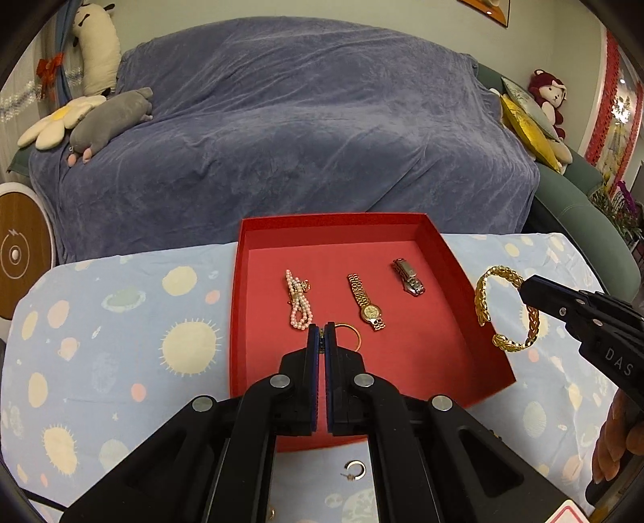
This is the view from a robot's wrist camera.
Please tell me the depth of the spot at pixel (455, 97) as seen from the camera.
915 mm

Please tell me the depth of the spot at pixel (289, 467) as seen from the camera.
155 mm

Please tell me the depth of the spot at pixel (337, 438) as seen from the camera.
175 mm

Please tell me the depth of the spot at pixel (368, 149) as seen from the camera.
682 mm

Please tell me the depth of the spot at pixel (143, 337) as seen from the camera.
213 mm

Please tell me the depth of the spot at pixel (174, 186) as seen from the camera.
639 mm

I'd like the distance from the camera to the spot at pixel (379, 188).
746 mm

